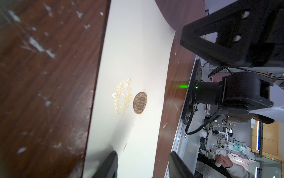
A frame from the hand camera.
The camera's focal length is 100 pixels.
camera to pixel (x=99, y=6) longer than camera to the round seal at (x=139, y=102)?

no

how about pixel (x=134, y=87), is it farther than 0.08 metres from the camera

yes

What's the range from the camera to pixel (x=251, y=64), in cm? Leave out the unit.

12.1

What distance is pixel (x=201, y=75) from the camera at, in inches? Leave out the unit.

14.2

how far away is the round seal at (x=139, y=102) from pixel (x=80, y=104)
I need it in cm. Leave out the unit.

6.3

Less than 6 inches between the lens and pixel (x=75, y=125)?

yes

